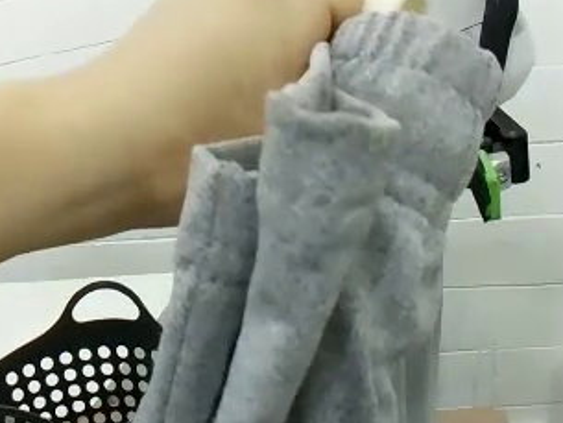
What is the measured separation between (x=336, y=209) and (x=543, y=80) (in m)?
1.658

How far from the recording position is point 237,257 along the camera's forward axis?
0.368 ft

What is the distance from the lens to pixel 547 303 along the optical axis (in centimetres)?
173.8

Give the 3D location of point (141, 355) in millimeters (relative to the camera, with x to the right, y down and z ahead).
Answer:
(-148, 152, 685)

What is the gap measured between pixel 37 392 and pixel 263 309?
0.650 m

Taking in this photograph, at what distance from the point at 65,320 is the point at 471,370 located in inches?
55.76

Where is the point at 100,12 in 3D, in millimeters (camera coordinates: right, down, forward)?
(-479, -555, 1732)

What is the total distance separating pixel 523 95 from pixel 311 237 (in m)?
1.649

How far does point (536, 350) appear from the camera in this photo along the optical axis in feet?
5.826

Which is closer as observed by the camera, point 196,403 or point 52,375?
point 196,403

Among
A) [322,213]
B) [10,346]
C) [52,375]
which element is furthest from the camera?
[10,346]

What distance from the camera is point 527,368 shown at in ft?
5.887

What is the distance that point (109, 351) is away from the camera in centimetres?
70.1

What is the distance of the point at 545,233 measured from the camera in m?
1.690

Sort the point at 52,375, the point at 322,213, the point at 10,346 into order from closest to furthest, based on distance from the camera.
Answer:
the point at 322,213, the point at 52,375, the point at 10,346

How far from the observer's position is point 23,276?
6.371 feet

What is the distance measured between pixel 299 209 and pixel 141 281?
134.1cm

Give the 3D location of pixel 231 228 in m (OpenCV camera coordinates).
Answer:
(-0.008, 0.003, 0.112)

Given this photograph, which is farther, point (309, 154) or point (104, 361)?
point (104, 361)

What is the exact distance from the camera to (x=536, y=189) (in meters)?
1.666

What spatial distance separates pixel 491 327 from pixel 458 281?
16.9 cm

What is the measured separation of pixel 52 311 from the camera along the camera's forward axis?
1.296 m

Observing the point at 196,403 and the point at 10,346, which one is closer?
the point at 196,403
